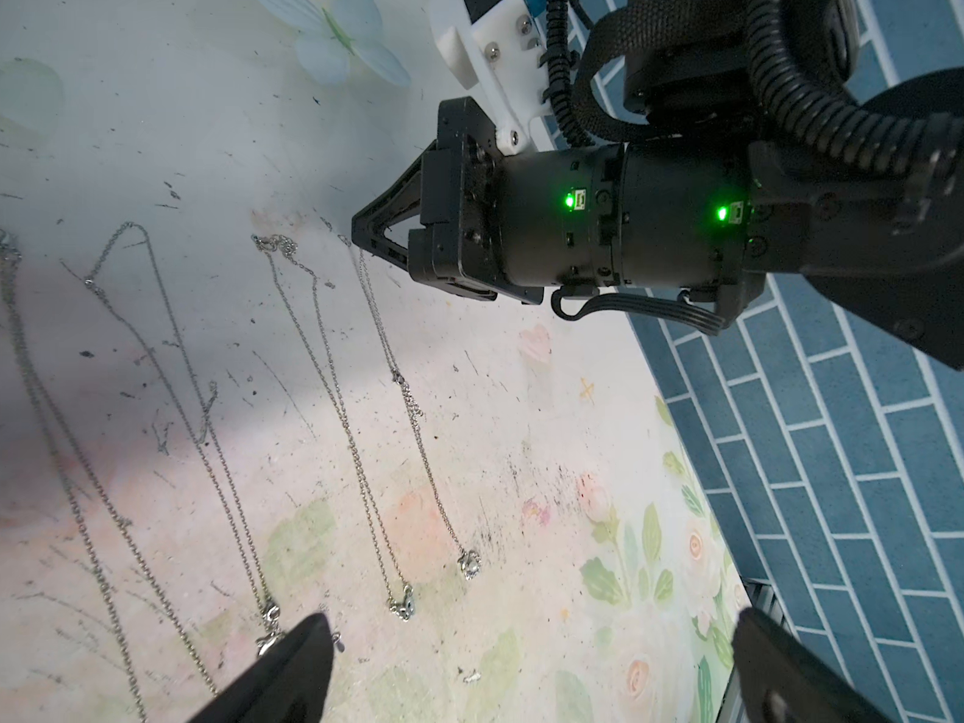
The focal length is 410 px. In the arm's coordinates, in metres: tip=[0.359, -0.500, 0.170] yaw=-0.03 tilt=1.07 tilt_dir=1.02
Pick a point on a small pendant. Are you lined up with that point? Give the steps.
Small pendant: pixel (471, 561)
Spot straight below the gripper: (323, 590)
Error right in the picture ≈ 0.084 m
Error up in the picture ≈ 0.013 m
Picture right, in the arm's axes = (cos(yaw), sin(yaw)) = (cos(-0.03), sin(-0.03)) = (1.000, -0.030)
Picture up, in the arm's axes = (-sin(yaw), cos(yaw)) = (0.030, 1.000)
Move = error right * picture right + error up * picture up = 0.084 * (1.000, -0.030) + 0.013 * (0.030, 1.000) = (0.084, 0.010) m
Goal = tip + move = (0.359, -0.500) + (0.084, 0.010) = (0.443, -0.490) m
Distance to move = sqrt(0.084^2 + 0.010^2) = 0.085 m
Lined up (within 0.02 m)? 0.085 >= 0.02, so no
